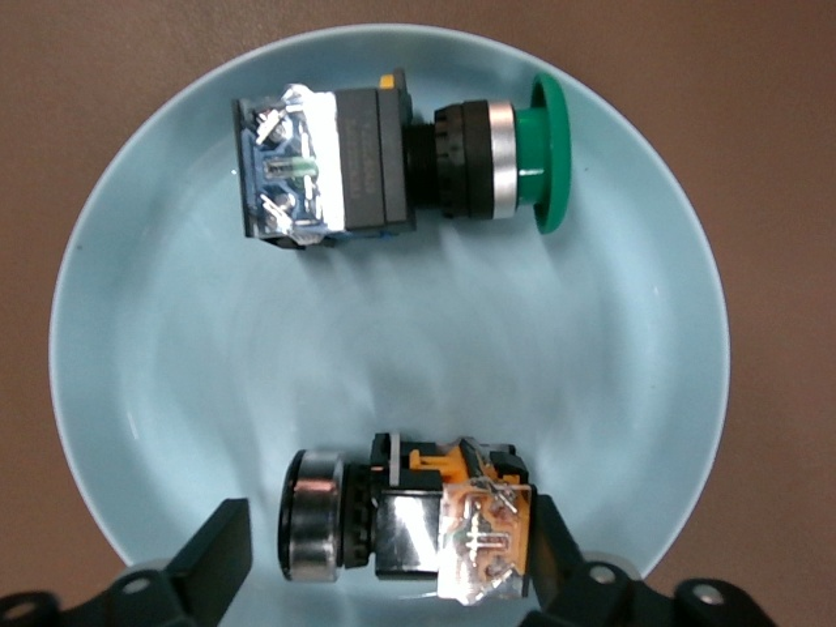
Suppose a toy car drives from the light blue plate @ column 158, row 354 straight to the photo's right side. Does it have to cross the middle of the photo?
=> yes
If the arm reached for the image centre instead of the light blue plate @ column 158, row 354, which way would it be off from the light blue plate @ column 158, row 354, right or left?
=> right
